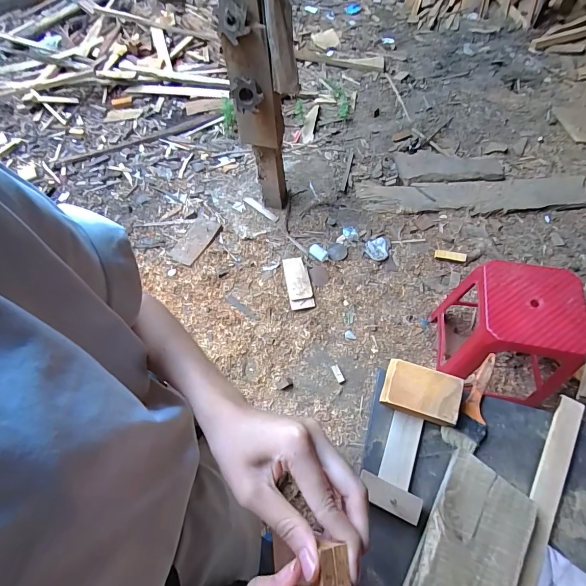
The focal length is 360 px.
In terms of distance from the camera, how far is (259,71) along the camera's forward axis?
3.801 feet

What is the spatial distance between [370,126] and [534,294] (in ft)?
5.102

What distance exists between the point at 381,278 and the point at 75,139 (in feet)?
6.864

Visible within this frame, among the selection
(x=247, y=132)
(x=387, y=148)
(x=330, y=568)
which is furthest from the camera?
(x=387, y=148)

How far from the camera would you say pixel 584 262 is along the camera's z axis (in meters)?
1.572

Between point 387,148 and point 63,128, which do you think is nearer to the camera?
point 387,148

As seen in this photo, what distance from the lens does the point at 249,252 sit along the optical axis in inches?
67.07

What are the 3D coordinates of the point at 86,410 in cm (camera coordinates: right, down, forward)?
(-12.8, 7.3, 22.6)

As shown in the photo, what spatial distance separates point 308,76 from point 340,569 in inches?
112.29

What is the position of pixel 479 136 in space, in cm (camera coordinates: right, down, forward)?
(110.7, -93.2, 208.1)

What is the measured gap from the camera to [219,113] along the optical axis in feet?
7.226

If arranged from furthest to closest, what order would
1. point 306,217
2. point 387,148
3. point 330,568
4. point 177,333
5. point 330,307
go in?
point 387,148 > point 306,217 > point 330,307 > point 177,333 > point 330,568

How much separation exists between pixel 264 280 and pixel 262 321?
0.700 ft

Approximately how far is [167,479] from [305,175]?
70.74 inches

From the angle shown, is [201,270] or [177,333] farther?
[201,270]

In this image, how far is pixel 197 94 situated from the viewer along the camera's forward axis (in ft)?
7.742

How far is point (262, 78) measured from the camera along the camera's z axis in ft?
3.843

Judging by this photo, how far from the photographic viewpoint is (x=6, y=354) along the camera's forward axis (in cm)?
19.8

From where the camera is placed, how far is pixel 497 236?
1.638 metres

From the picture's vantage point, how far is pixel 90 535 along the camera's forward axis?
223 millimetres

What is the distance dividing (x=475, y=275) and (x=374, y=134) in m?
1.352

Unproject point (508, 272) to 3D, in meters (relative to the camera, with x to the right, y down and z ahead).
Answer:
(0.632, -0.062, 1.033)

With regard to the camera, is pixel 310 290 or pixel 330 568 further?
pixel 310 290
